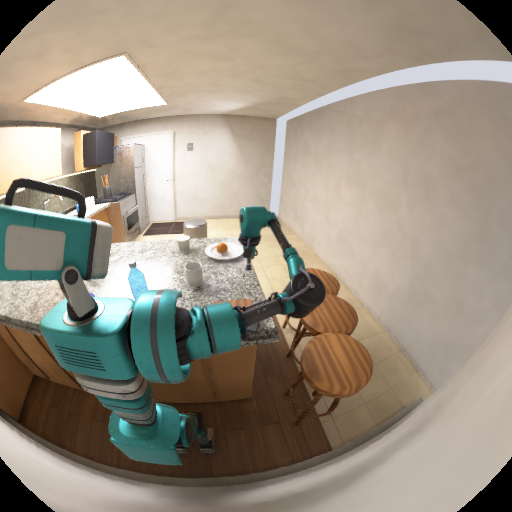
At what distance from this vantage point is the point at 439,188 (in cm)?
110.1

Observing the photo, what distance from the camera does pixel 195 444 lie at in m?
0.82

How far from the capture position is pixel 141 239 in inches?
140.89

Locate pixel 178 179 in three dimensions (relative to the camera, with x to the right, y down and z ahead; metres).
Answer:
(-1.885, -1.861, 4.273)

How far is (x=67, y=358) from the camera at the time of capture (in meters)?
0.21

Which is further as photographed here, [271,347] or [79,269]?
[271,347]

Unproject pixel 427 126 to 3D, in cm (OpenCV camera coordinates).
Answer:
(158.7, -119.8, 102.4)

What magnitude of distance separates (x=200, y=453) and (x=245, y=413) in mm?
449

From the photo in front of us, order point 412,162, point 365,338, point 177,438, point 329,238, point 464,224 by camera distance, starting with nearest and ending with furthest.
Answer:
1. point 177,438
2. point 464,224
3. point 412,162
4. point 365,338
5. point 329,238

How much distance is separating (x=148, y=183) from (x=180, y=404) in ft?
15.16

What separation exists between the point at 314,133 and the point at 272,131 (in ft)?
5.03

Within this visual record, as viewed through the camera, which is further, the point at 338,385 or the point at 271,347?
the point at 271,347

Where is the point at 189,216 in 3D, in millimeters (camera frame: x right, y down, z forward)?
(-1693, -1006, 4734)

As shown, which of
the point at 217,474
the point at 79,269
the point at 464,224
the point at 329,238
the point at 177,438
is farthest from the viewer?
the point at 329,238

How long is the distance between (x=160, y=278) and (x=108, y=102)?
3.23 meters

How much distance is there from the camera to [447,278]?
1096mm

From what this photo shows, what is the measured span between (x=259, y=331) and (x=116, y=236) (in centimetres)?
348.4

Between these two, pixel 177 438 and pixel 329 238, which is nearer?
pixel 177 438

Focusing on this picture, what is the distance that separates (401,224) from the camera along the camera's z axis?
1614mm

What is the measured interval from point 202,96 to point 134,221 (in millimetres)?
2691

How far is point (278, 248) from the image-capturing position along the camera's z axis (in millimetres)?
3561

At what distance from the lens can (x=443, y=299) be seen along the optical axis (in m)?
1.12

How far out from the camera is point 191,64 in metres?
1.31
